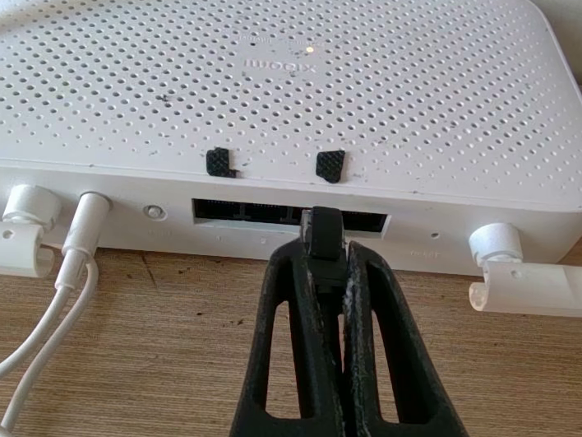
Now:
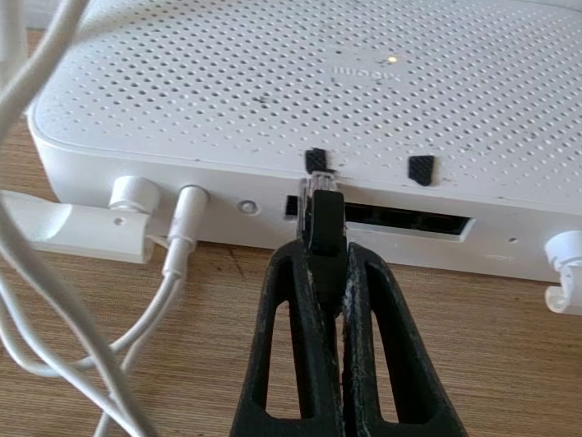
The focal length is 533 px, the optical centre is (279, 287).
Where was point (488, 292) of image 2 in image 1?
[413, 290]
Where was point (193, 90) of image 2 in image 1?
[93, 90]
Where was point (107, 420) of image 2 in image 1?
out of view
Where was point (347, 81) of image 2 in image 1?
[259, 74]
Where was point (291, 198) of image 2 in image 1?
[197, 201]
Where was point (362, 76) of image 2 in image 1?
[275, 69]
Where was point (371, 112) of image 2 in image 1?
[282, 106]
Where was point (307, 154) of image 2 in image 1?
[209, 154]
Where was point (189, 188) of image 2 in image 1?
[88, 195]
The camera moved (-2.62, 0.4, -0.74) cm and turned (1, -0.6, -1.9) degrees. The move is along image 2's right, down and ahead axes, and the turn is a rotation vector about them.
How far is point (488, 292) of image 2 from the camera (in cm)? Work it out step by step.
Match in image 1: (413, 290)
Lens distortion: small
Without the rotation = (413, 290) rotated by (-1, 0.6, 1.9) degrees = (419, 304)
Disparity in x = 419 - 488 = -69 px
Pixels from centre = 419 - 279 = 140 px
Depth = (focal length · move right - pixels from centre · move ahead) / disparity = (533 · (-2.62) - 140 · (-0.74)) / (-69) = (-1396.46 - (-103.6)) / (-69) = -1292.86 / (-69) = 18.7 cm
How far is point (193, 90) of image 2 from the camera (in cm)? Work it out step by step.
Match in image 1: (93, 90)
Lens distortion: small
Without the rotation = (93, 90) rotated by (-1, 0.6, 1.9) degrees = (107, 95)
Disparity in x = 107 - 193 = -86 px
Pixels from centre = 107 - 279 = -172 px
Depth = (focal length · move right - pixels from centre · move ahead) / disparity = (533 · (-2.62) - (-172) · (-0.74)) / (-86) = (-1396.46 - 127.28) / (-86) = -1523.74 / (-86) = 17.7 cm
